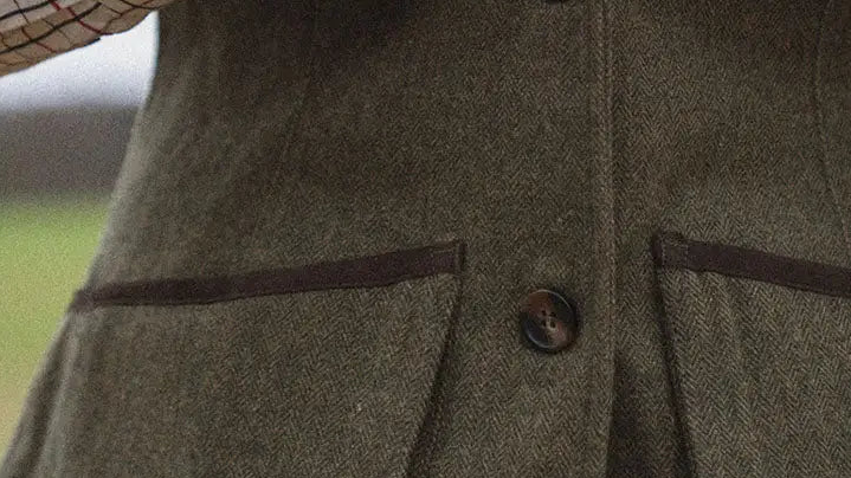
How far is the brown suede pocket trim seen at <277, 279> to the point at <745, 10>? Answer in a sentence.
The distance from the brown suede pocket trim seen at <277, 279> to the point at <745, 10> is 18.4 cm.
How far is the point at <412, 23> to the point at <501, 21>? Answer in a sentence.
The distance from the point at <412, 23> to the point at <501, 21> is 3.5 cm.
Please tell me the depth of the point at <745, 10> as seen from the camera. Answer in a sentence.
Measured from the camera, the point at <745, 10> is 77.0 cm away.
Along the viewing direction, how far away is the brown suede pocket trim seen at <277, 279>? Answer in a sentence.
The depth of the brown suede pocket trim seen at <277, 279> is 78.9 cm.
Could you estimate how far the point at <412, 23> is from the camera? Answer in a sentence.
Along the camera's viewing axis, the point at <412, 23> is 78.7 cm out.
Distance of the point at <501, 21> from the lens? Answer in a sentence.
The distance from the camera to the point at <501, 21> is 76.6 cm.
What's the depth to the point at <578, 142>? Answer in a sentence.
In camera coordinates, the point at <578, 142> has a depth of 74.7 cm.
